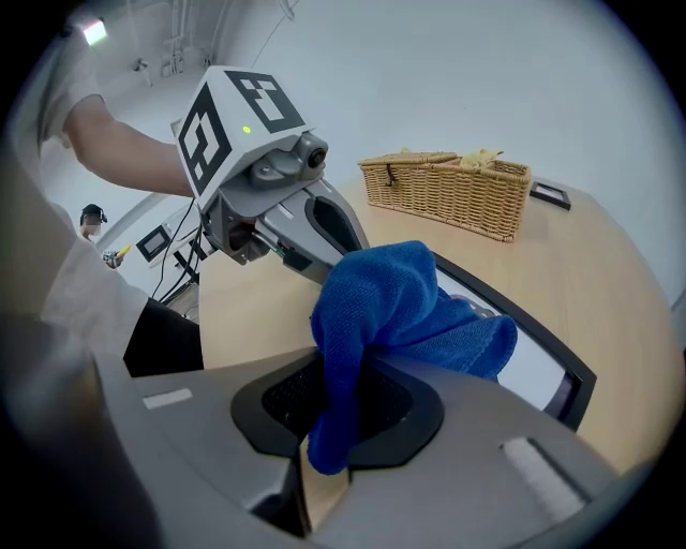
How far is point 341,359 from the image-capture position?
0.082 m

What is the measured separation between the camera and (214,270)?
33.7 cm

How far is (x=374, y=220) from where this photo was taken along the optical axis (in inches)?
11.79

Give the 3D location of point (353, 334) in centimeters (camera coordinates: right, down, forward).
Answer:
(0.6, 3.5, 8.5)

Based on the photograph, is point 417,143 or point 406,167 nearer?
point 406,167

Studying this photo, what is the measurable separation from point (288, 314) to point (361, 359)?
113mm

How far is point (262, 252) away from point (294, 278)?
3.43 inches

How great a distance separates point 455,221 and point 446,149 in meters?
0.653

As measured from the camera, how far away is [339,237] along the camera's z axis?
5.82 inches

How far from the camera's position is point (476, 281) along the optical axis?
12.8cm

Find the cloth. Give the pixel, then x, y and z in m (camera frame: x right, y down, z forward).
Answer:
(398, 301), at (0.034, 0.020, 0.097)

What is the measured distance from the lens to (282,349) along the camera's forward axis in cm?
14.2

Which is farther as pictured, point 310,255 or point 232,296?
point 232,296

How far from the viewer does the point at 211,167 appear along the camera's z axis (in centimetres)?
6.4

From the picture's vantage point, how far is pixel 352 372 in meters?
0.083

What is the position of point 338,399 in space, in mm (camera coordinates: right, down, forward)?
(-3, 77, 82)

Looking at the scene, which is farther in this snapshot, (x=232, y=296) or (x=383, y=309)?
(x=232, y=296)

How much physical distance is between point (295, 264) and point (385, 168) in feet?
0.865
